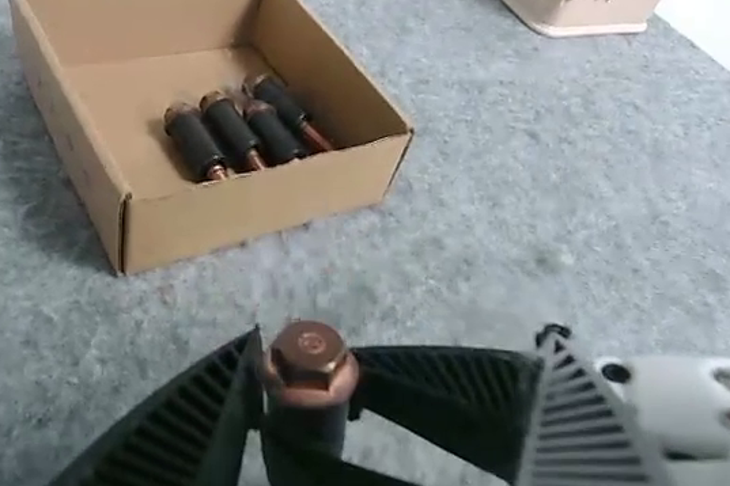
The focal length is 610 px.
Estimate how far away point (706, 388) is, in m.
0.11
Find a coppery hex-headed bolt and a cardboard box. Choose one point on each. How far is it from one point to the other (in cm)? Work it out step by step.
Coppery hex-headed bolt: pixel (307, 353), depth ≈ 12.0 cm
Cardboard box: pixel (114, 50), depth ≈ 35.6 cm
Difference across the image ≈ 17.5 cm
Depth difference = 35.6 − 12.0 = 23.6 cm
Distance = √(difference across the image² + depth difference²) = √(17.5² + 23.6²) = 29.4 cm
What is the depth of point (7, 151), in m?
0.30
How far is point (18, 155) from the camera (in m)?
0.30
